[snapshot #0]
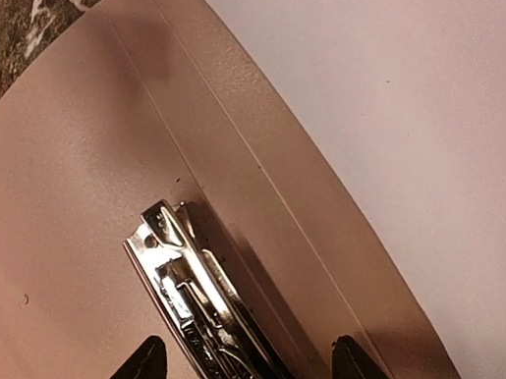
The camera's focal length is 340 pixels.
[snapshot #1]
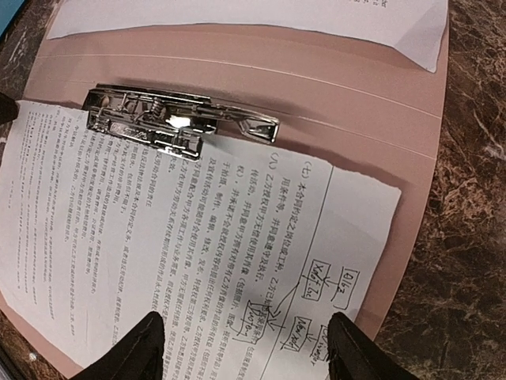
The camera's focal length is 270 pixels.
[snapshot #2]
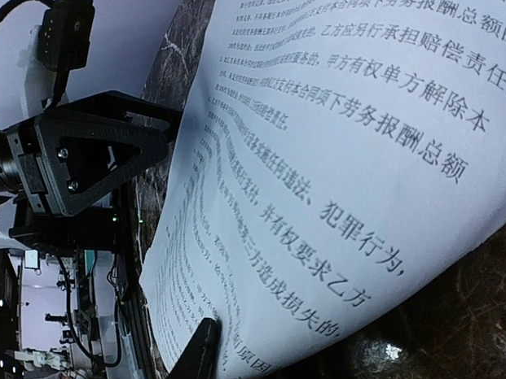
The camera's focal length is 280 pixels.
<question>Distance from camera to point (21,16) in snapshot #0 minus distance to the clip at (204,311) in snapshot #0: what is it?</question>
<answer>4.7 cm</answer>
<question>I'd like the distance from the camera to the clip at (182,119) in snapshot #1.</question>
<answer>12.0 cm</answer>
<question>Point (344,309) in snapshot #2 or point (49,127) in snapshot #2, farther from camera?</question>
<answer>Point (49,127) in snapshot #2</answer>
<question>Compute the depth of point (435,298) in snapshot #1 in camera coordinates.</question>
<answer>9.9 cm</answer>
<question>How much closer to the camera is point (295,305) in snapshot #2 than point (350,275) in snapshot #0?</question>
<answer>2.1 cm</answer>
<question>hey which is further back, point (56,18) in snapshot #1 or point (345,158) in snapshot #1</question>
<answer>Point (56,18) in snapshot #1</answer>
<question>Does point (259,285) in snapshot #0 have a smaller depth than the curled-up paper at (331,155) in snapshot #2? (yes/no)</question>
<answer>No</answer>
